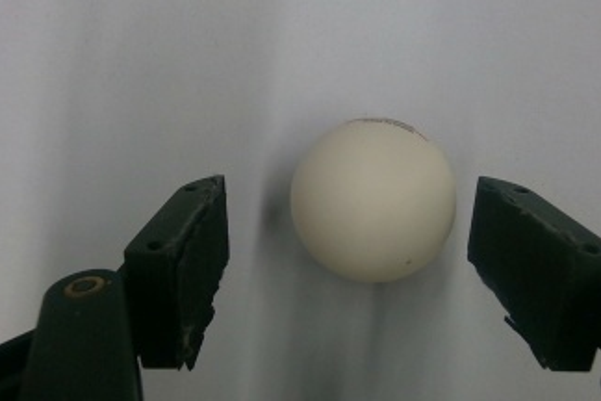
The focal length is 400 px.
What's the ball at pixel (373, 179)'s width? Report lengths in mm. 36 mm
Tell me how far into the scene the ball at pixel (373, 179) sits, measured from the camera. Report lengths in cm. 8.2 cm
